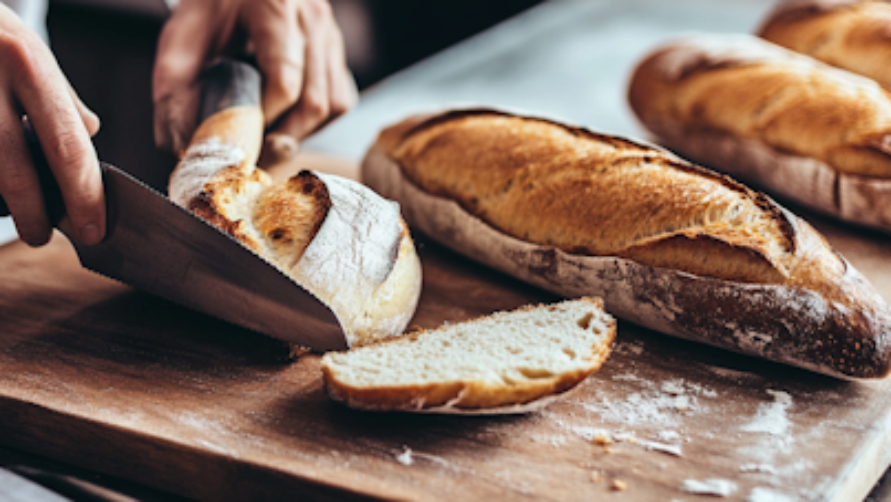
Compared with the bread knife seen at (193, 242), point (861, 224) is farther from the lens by 4.5 inches.
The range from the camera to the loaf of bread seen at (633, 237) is 29.1 inches.
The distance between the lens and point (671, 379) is 27.5 inches.
